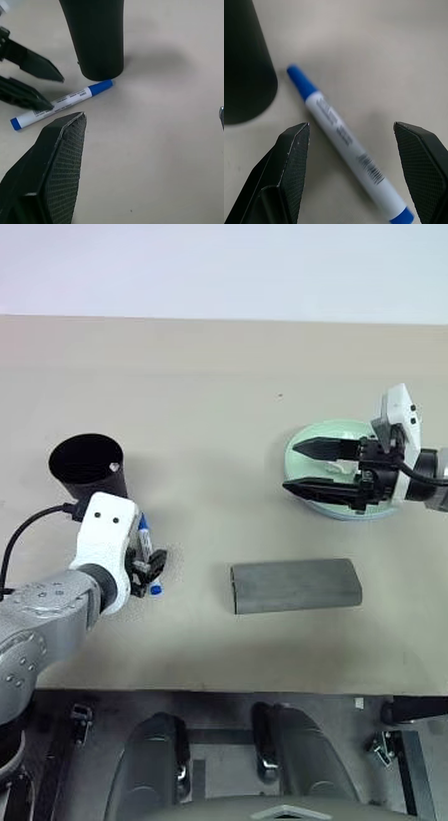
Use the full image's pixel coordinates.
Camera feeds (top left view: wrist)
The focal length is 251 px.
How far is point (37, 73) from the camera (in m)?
0.30
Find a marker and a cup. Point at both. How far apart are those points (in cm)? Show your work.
Marker: pixel (63, 102), depth ~ 28.9 cm
Cup: pixel (91, 22), depth ~ 27.3 cm
Gap in the image plane ~ 9.4 cm
Depth gap = 28.9 - 27.3 = 1.6 cm
Straight-line distance = sqrt(gap in the image plane**2 + depth gap**2) = sqrt(9.4**2 + 1.6**2) = 9.5 cm
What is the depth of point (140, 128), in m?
0.26
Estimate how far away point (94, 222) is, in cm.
19.0
